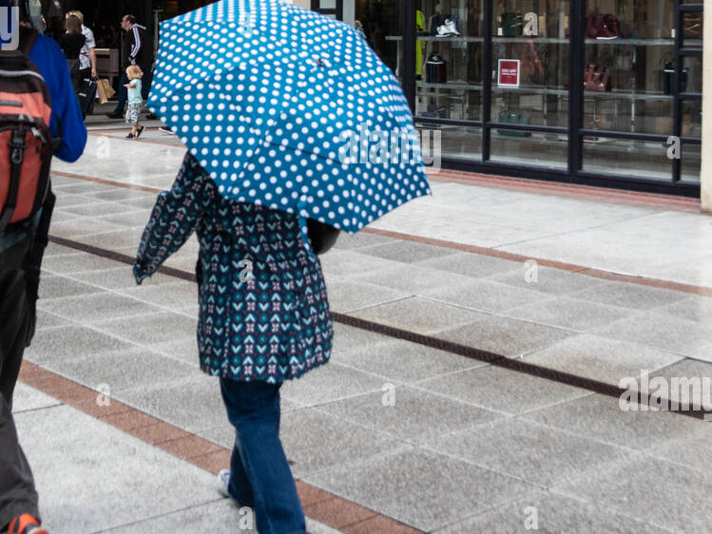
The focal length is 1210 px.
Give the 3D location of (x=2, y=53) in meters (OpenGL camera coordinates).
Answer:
(-1.13, 0.68, -3.86)

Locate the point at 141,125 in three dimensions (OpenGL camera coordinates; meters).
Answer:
(-3.51, 2.31, -19.69)

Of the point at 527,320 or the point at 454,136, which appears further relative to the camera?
the point at 454,136

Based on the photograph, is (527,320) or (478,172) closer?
(527,320)

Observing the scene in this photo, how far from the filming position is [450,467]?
193 inches

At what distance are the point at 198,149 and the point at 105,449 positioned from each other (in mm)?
2087

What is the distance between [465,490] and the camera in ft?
15.2

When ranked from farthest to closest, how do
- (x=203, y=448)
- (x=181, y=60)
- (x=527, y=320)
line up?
1. (x=527, y=320)
2. (x=203, y=448)
3. (x=181, y=60)

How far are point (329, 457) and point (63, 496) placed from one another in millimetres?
1088

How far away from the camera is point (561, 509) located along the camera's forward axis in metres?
4.45

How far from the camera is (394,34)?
14781 millimetres

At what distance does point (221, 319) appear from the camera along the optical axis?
373 centimetres

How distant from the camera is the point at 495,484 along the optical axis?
471 centimetres

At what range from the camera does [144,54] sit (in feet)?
84.4

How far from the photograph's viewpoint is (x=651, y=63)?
476 inches

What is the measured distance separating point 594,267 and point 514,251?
2.73 ft

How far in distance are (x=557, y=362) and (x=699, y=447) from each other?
135cm

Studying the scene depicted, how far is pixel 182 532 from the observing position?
13.8 ft

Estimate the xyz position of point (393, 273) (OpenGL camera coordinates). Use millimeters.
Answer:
(272, -44, -8820)

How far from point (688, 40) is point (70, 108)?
8.68 meters

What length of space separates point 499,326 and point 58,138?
370cm

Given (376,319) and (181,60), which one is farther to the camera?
(376,319)

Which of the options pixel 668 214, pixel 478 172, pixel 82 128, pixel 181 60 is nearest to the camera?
pixel 181 60
